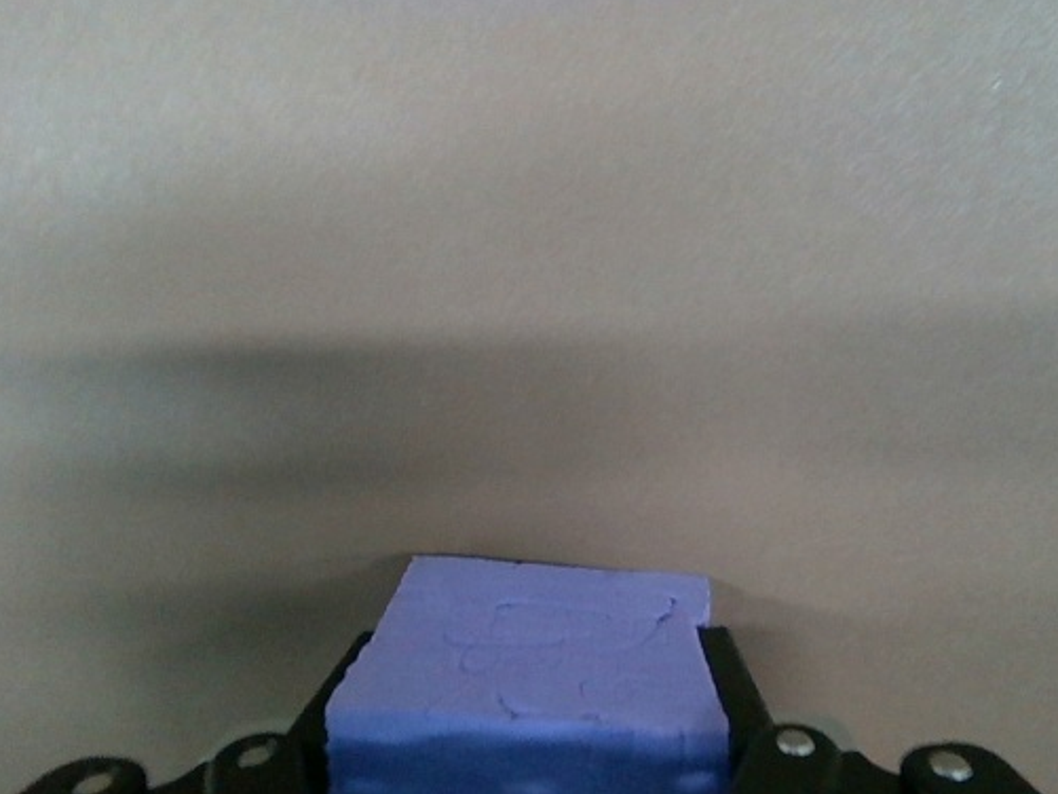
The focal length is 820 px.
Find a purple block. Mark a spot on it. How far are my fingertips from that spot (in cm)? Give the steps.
Where the fingertips would meet: pixel (547, 659), depth ≈ 16.4 cm
Purple block: pixel (526, 716), depth ≈ 11.7 cm
Ahead = object depth - fingertip depth = 11.7 - 16.4 = -4.7 cm
Right of the fingertips ≈ 0.0 cm
Down from the fingertips ≈ -0.9 cm
Straight-line distance = √(ahead² + right² + down²) = √((-4.7)² + 0.0² + (-0.9)²) = 4.8 cm
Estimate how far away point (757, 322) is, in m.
0.159
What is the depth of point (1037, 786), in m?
0.166
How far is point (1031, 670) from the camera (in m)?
0.163
